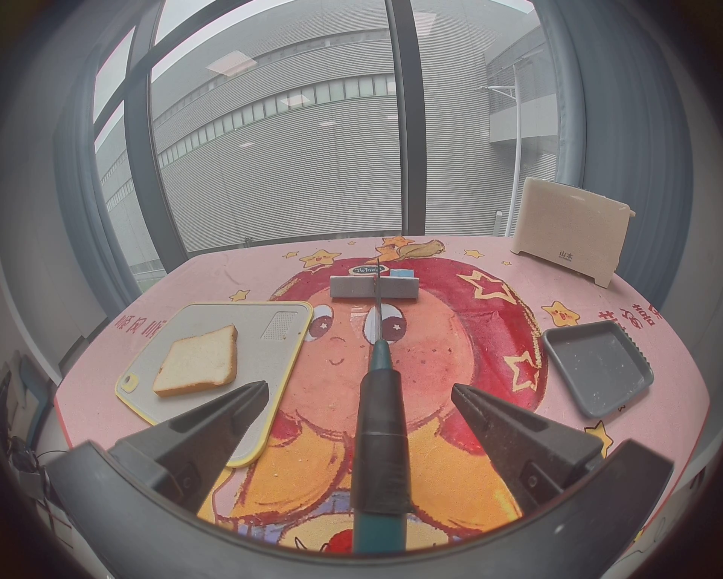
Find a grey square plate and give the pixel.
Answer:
(599, 365)

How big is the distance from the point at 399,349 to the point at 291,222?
875mm

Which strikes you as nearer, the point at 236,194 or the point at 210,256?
the point at 210,256

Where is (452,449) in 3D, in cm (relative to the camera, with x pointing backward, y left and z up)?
(-10.2, -6.2, -10.8)

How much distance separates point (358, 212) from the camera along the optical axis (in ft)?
2.713

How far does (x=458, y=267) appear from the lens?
0.305 meters

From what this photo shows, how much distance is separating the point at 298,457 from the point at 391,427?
8.9cm

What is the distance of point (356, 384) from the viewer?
15.1 centimetres

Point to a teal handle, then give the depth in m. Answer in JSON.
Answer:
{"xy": [380, 421], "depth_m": 0.070}

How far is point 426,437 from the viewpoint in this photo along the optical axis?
11.2cm

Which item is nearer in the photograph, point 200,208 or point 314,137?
point 314,137

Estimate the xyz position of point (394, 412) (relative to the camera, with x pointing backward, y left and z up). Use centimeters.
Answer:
(-7.4, -1.4, -5.3)

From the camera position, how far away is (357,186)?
2.501 feet

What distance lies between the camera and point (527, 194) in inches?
10.77

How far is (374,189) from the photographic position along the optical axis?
76.3 centimetres

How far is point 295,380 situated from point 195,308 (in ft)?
0.770

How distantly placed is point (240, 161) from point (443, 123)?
87.7cm

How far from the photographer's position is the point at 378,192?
0.770 meters
